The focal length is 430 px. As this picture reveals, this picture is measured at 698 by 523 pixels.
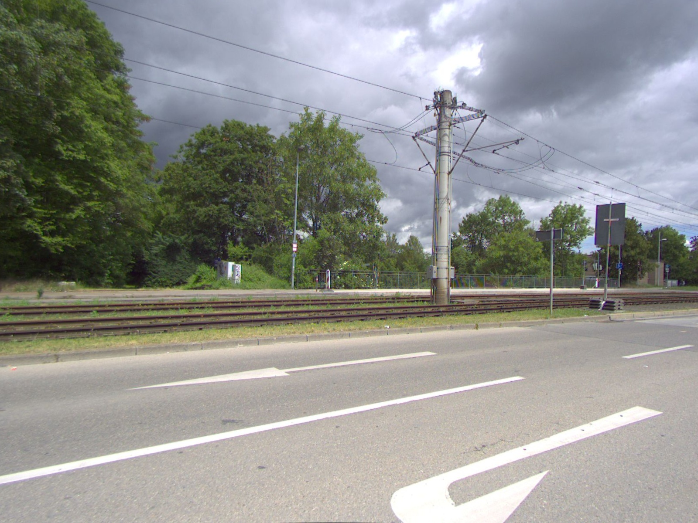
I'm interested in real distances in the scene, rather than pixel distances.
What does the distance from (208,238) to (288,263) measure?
11809mm

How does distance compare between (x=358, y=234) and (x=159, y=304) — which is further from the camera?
(x=358, y=234)

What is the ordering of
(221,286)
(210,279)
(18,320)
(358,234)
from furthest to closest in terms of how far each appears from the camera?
(358,234) > (210,279) > (221,286) > (18,320)

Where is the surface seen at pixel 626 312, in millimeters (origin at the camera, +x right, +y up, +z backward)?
(10233, -1815, -16201)

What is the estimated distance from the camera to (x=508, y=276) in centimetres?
4702

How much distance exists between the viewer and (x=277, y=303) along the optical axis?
14.4 m

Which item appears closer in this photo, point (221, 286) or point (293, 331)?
point (293, 331)

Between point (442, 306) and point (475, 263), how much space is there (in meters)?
37.0

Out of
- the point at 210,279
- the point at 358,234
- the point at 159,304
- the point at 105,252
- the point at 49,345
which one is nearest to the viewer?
the point at 49,345

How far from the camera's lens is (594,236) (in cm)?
1717

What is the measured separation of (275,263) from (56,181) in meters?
13.0

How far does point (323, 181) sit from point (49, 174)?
55.9 ft

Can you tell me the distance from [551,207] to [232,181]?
120ft

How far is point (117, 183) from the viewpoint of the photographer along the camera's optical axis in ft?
77.5

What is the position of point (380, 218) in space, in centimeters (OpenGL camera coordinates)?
(241, 319, -3339)

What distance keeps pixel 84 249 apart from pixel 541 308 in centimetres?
2358

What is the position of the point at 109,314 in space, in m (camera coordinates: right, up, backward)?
(-6.31, -1.34, -11.08)

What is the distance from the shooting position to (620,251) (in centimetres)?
6130

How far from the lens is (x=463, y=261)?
5938 cm

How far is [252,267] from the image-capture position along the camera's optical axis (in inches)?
1101

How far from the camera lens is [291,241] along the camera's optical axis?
3047 cm

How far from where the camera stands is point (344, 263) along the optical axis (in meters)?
28.4
